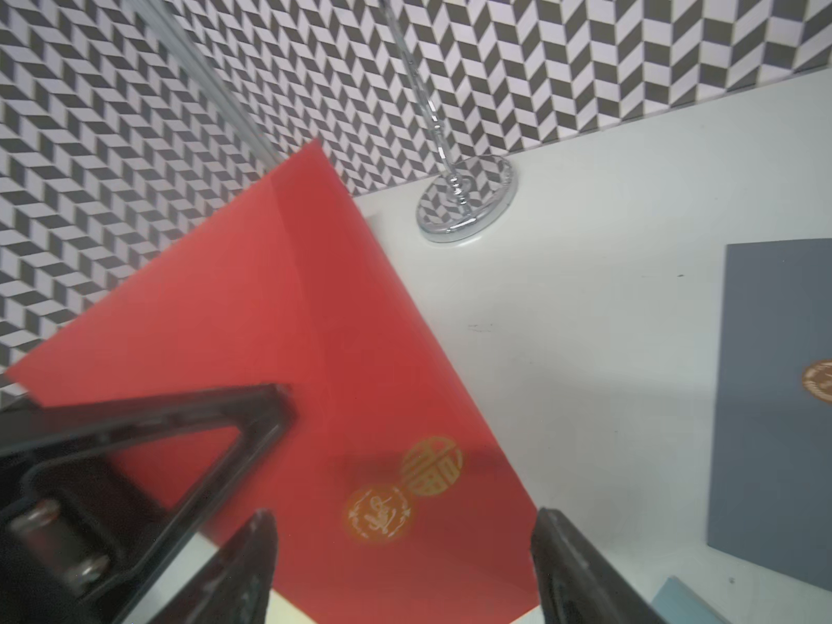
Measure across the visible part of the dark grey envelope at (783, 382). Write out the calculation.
Physical size ~ 21.4 cm
Edges: (783, 241), (783, 573)
Apparent size = 573 - 241 = 332 px
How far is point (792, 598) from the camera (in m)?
0.170
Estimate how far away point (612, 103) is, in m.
0.417
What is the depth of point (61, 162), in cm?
48.7
